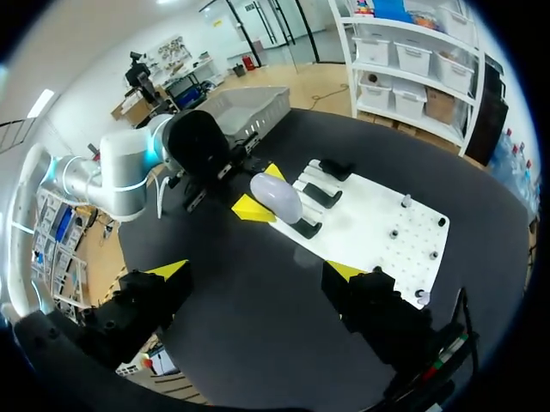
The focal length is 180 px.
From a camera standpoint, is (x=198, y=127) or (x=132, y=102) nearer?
(x=198, y=127)

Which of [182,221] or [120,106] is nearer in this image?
[182,221]

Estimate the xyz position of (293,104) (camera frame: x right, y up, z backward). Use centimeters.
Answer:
(35.8, 117.3, -197.7)

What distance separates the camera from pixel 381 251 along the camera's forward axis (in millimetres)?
212

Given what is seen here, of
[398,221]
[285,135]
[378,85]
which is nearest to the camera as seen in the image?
[398,221]

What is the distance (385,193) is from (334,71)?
3.03 meters

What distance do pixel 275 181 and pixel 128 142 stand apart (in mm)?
267

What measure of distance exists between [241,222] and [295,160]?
171 millimetres

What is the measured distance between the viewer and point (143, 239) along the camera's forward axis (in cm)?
41.1

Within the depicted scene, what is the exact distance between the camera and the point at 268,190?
15.2 centimetres

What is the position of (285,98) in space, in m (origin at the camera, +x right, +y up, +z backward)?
(0.061, 0.288, -0.452)

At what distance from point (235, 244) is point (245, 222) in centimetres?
4.4

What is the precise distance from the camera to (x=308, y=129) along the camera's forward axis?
420 millimetres

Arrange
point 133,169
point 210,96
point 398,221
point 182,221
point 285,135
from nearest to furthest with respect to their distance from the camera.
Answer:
point 398,221 → point 133,169 → point 182,221 → point 285,135 → point 210,96

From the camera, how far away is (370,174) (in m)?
0.29

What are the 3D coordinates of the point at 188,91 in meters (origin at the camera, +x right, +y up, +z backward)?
(-1.527, 2.214, -2.975)

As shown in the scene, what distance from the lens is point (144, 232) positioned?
424mm

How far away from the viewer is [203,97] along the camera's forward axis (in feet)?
10.43

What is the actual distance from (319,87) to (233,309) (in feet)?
8.61

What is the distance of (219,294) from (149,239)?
0.27 metres

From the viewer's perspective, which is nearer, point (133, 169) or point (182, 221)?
point (133, 169)

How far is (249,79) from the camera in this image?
309.1cm

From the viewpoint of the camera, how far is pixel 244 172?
21.6 centimetres
